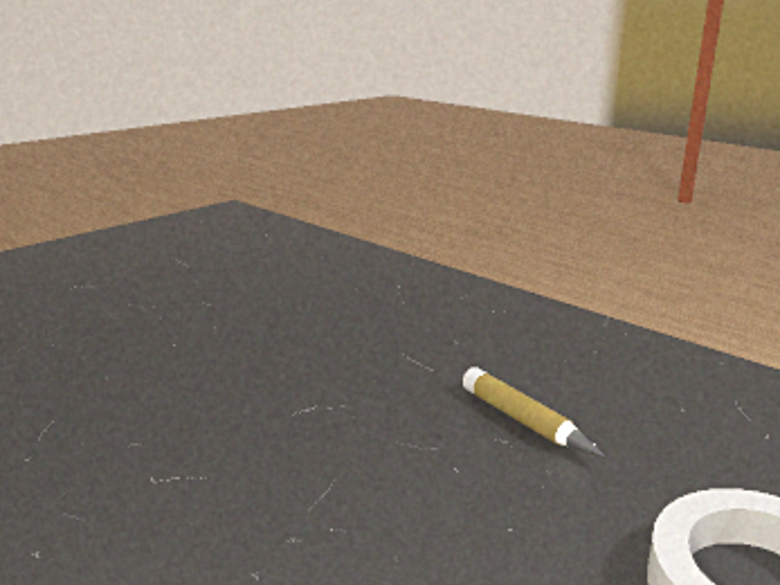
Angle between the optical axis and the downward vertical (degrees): 68
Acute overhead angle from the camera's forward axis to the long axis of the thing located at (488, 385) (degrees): 35
